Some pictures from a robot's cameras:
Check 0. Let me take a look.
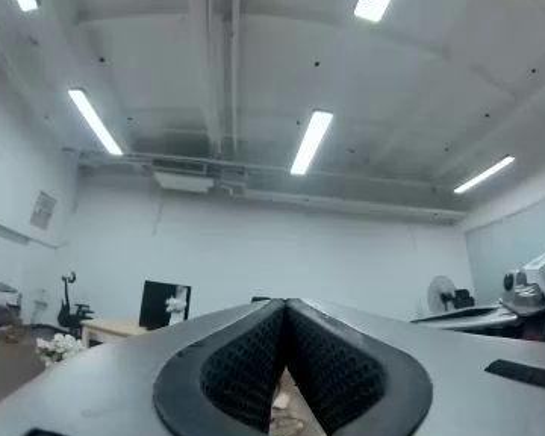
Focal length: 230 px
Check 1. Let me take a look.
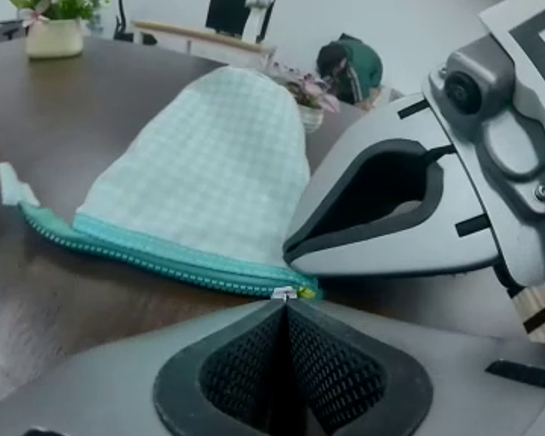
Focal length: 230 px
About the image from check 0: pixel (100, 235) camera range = 12.3 ft
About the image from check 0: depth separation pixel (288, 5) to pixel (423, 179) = 9.9 ft
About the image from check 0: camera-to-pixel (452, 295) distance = 11.8 ft
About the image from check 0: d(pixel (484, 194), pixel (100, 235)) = 26.1 ft
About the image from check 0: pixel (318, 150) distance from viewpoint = 13.2 ft
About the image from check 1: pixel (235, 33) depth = 4.6 ft
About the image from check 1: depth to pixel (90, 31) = 7.7 ft
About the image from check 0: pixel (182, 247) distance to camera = 12.9 ft
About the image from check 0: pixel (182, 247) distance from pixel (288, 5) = 12.7 ft
